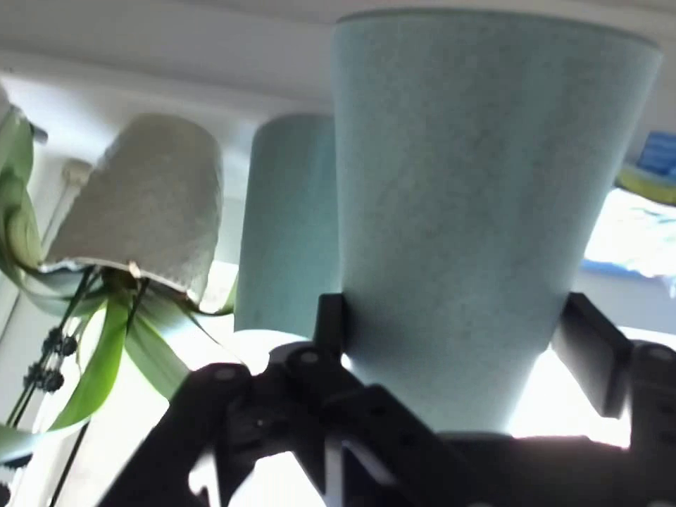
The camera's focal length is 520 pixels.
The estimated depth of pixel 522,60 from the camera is 0.100 m.
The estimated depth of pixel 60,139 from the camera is 0.370 m.
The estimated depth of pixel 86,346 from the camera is 0.296 m.
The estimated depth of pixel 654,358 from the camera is 0.116 m.
